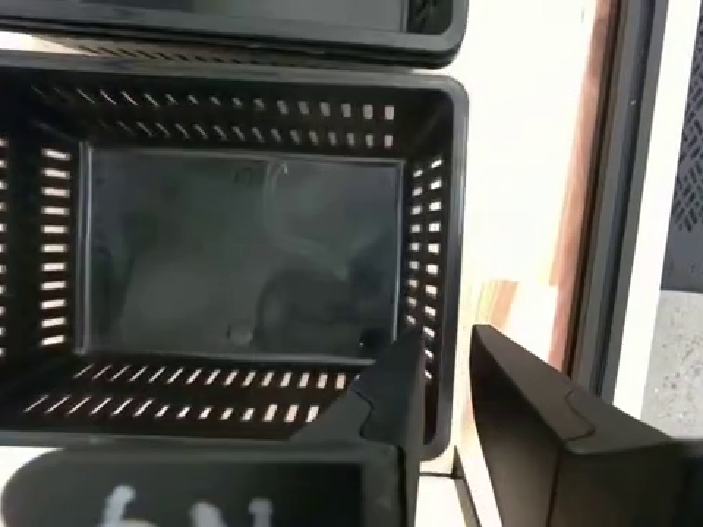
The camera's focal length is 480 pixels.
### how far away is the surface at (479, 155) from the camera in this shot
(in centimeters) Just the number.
23.3

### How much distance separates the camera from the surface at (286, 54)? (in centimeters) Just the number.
14.1

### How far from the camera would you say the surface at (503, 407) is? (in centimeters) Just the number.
7.5

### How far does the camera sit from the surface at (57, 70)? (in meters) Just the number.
0.143

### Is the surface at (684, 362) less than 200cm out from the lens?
yes

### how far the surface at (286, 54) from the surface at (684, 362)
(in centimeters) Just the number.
114.0

